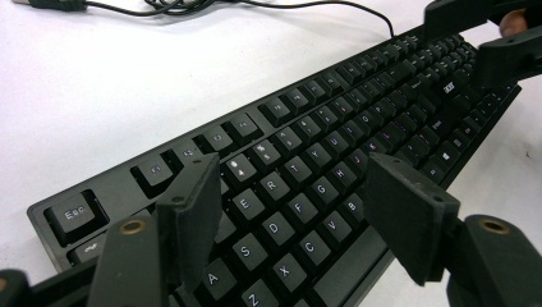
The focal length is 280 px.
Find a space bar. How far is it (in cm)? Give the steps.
Location: (339, 282)
Edges: (340, 259), (362, 278)
Size in pixels = √((362 - 340)² + (278 - 259)²) = 29 px
Physical size ≈ 1.5 cm
Distance = focal length × physical size / size in pixels = 280 × 1.5 / 29 = 14.5 cm
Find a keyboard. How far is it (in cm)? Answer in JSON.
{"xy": [394, 102], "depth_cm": 22.3}
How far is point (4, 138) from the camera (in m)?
0.147
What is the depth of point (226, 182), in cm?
15.0
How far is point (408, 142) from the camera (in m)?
0.204
